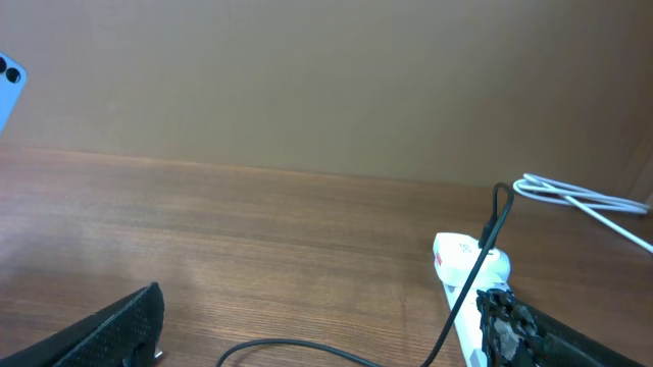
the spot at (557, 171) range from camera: 614 mm
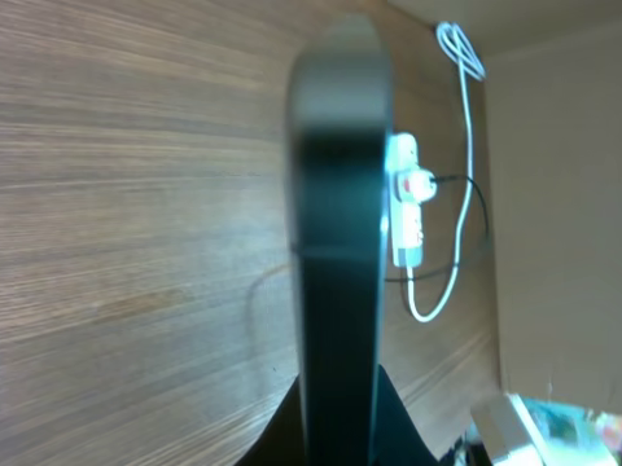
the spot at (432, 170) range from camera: 744 mm
